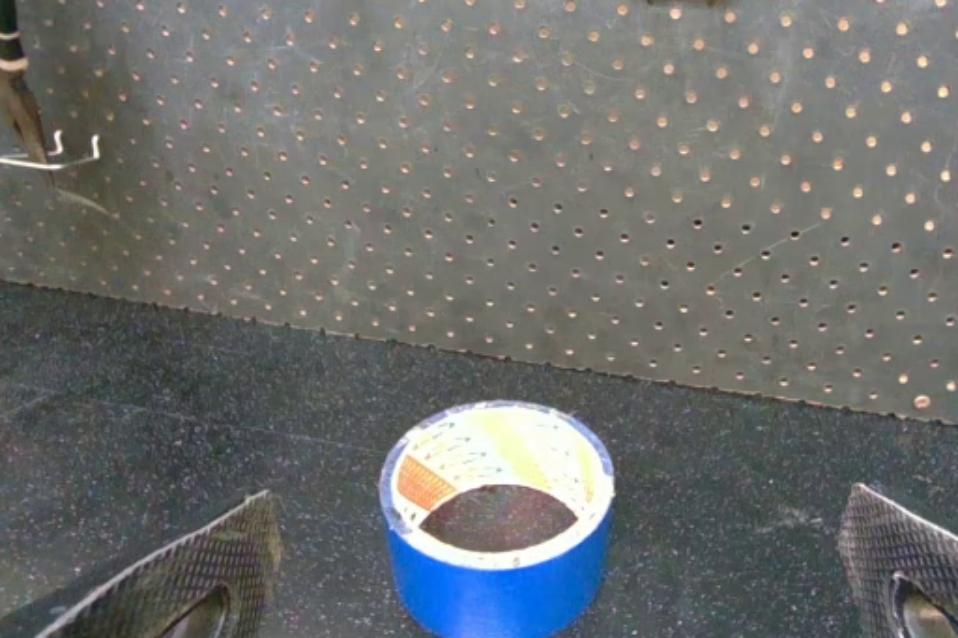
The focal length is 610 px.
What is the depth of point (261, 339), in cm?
40.0
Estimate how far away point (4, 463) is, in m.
0.301
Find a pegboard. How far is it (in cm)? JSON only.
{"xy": [792, 191], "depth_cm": 31.3}
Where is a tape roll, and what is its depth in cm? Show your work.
Position in the image: (513, 594)
Opposite edges: (386, 520), (610, 520)
Size in the image = 610 − 386 = 224 px
True size ≈ 8.4 cm
Depth = focal length × true size / size in the image = 610 × 8.4 / 224 = 22.9 cm
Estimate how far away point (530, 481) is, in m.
0.299
